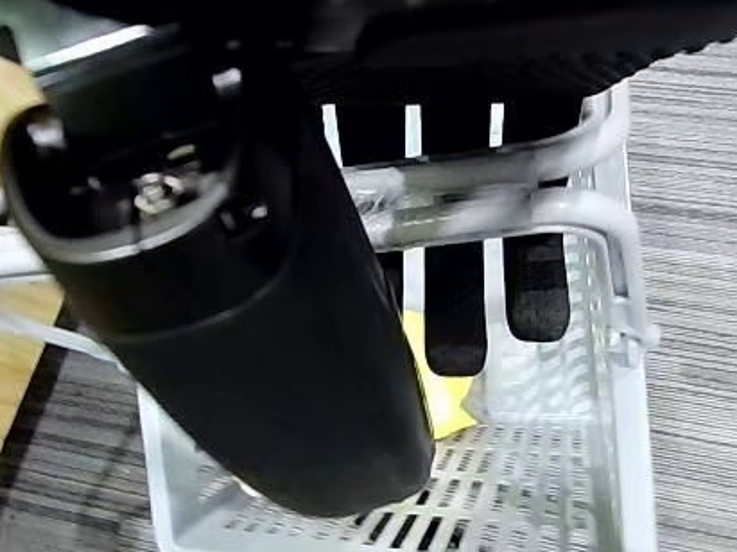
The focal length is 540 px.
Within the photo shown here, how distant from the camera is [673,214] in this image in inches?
24.91

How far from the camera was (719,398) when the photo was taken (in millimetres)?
548

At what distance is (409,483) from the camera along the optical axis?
0.102 metres

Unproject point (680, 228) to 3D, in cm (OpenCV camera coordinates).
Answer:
(37.8, -5.8, 62.5)

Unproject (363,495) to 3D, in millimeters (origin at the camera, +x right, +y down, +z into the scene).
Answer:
(-1, 39, 97)

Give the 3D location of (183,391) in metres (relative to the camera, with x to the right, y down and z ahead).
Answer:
(-0.022, 0.014, 0.068)

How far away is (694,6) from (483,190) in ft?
0.194

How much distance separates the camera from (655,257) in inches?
24.30

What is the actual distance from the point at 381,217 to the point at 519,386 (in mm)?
393

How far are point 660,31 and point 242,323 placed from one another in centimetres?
5.2

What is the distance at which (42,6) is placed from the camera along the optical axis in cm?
5.1

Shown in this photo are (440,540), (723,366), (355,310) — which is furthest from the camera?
(723,366)

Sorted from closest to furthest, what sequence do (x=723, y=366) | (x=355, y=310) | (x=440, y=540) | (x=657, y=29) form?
(x=657, y=29), (x=355, y=310), (x=440, y=540), (x=723, y=366)

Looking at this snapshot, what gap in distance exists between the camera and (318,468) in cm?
8.6

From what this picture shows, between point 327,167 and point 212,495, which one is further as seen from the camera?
point 212,495

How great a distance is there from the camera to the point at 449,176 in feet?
0.343

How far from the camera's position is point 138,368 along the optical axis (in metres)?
0.066

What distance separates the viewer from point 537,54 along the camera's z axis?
5.5 cm

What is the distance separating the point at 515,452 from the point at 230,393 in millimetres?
390

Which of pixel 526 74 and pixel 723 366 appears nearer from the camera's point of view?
pixel 526 74

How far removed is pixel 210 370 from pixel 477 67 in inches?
1.87

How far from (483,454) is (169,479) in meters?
0.223

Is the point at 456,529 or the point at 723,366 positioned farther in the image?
the point at 723,366
